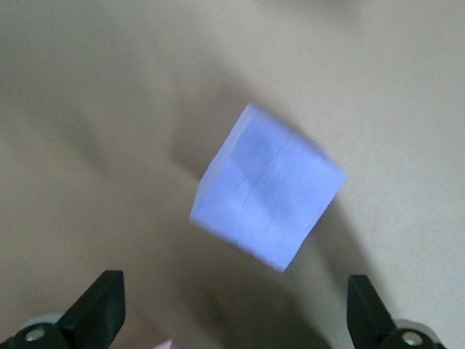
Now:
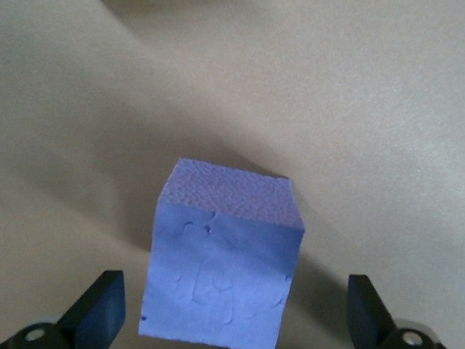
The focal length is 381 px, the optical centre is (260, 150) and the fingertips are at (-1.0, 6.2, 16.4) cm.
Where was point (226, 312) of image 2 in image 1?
[264, 223]
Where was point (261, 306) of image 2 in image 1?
[293, 226]
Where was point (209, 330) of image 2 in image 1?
[246, 232]
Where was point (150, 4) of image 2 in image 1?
out of view
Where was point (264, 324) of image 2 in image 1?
[288, 241]
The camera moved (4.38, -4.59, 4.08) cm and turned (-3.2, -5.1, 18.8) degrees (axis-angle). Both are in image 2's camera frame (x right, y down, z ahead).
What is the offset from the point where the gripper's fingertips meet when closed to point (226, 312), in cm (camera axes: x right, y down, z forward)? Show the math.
Match in image 1: (264, 223)
Lens distortion: small
With the camera's turn undone = (264, 223) rotated by (3.2, 5.1, -18.8) degrees = (317, 191)
Shift in y = 191 - 312 = -121 px
Pixels from centre = 191 - 150 = 41 px
Depth = (focal length * move down - pixels from centre * move ahead) / shift = (381 * (-4.59) - 41 * 4.08) / (-121) = (-1748.79 - 167.28) / (-121) = -1916.07 / (-121) = 15.8 cm
Right of the camera = (x - centre x) * depth / focal length = (226 - 260) * 15.8 / 381 = -1.4 cm
Down from the camera = (y - centre y) * depth / focal length = (312 - 150) * 15.8 / 381 = 6.7 cm
Offset = (right, down, depth) - fingertips = (-1.4, 6.7, 15.8) - (-1.0, 6.2, 16.4) = (-0.4, 0.5, -0.6) cm
Is that point where the fingertips would close? yes
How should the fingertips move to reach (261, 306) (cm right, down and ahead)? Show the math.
Match in image 1: (293, 226)
Lens distortion: small
With the camera's turn undone = (293, 226) rotated by (3.2, 5.1, -18.8) degrees = (346, 185)
Shift in y = 185 - 306 = -121 px
Pixels from centre = 185 - 150 = 35 px
Depth = (focal length * move down - pixels from centre * move ahead) / shift = (381 * (-4.59) - 35 * 4.08) / (-121) = (-1748.79 - 142.8) / (-121) = -1891.59 / (-121) = 15.6 cm
Right of the camera = (x - centre x) * depth / focal length = (261 - 260) * 15.6 / 381 = 0.0 cm
Down from the camera = (y - centre y) * depth / focal length = (306 - 150) * 15.6 / 381 = 6.4 cm
Offset = (right, down, depth) - fingertips = (0.0, 6.4, 15.6) - (-1.0, 6.2, 16.4) = (1.0, 0.2, -0.8) cm
Is that point where the fingertips would close? yes
